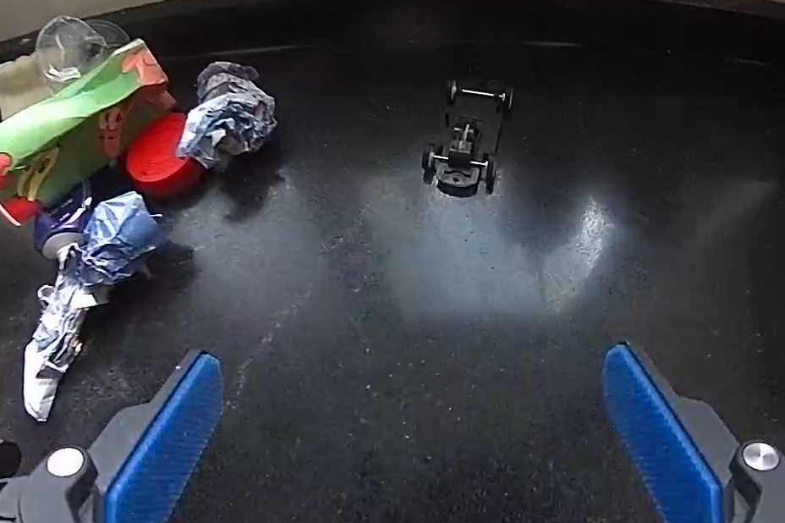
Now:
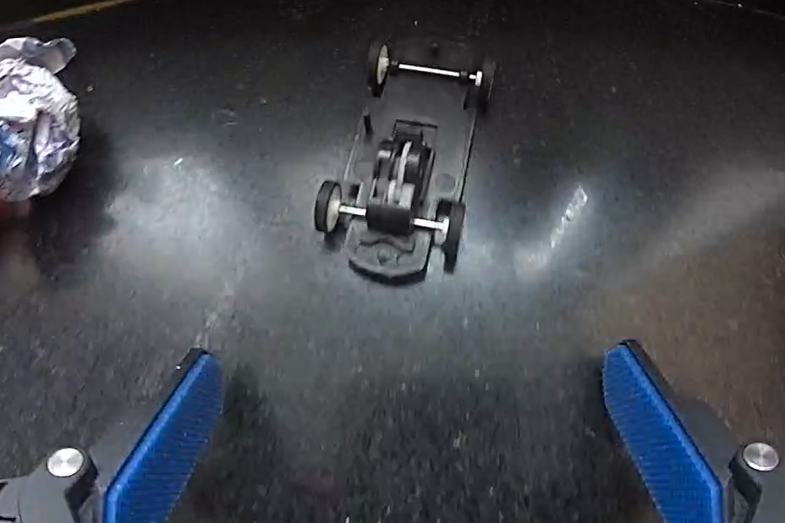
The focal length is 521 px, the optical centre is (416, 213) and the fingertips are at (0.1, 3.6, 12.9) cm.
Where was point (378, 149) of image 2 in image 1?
[453, 127]
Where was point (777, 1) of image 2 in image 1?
[697, 46]
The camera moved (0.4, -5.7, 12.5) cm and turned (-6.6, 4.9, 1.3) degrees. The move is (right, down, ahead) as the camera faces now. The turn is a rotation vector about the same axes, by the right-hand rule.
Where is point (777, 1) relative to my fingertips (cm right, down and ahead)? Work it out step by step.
In image 1: (697, 46)
Lens distortion: too large to triangulate
Depth by eye ≈ 16.2 cm
Right of the camera ≈ 14.8 cm
Down from the camera ≈ -8.7 cm
From the fingertips = (right, down, depth) - fingertips = (14.8, -8.7, 16.2) - (0.1, 3.6, 12.9) = (14.7, -12.3, 3.3) cm
Is that point where the fingertips would close? no
